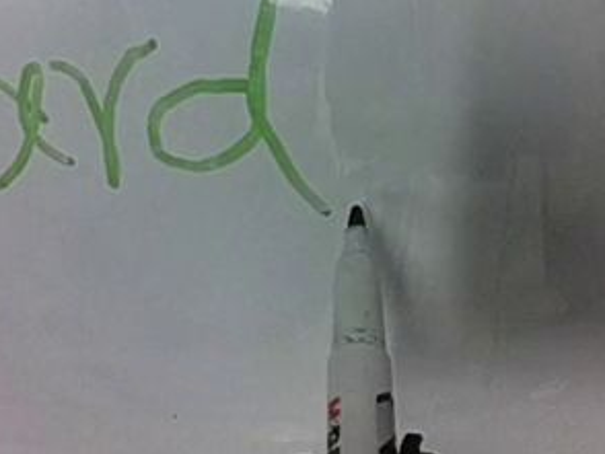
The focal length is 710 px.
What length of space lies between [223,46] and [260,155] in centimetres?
2.3

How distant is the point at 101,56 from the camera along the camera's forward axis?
138 mm

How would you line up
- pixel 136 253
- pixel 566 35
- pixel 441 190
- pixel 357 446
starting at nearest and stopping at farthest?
pixel 357 446 → pixel 566 35 → pixel 441 190 → pixel 136 253

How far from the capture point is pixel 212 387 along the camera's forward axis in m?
0.179

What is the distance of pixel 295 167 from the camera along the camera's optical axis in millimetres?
142

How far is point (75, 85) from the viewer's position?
143mm

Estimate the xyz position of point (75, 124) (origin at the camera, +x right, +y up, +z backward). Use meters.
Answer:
(-0.050, 0.021, -0.148)

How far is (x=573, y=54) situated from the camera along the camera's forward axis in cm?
12.0

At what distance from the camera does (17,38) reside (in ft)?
0.459

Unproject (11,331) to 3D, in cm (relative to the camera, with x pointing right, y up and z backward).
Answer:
(-8.1, -3.1, -18.5)

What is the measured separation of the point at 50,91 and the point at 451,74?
0.084m

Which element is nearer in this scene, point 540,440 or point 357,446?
point 357,446

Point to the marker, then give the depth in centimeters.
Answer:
(357,346), 11.0 centimeters

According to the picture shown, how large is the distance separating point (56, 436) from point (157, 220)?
0.093 meters

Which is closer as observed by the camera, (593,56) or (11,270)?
(593,56)

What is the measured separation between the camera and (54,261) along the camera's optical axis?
0.552ft

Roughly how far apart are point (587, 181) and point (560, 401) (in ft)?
0.196

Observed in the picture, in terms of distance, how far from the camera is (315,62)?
130 millimetres
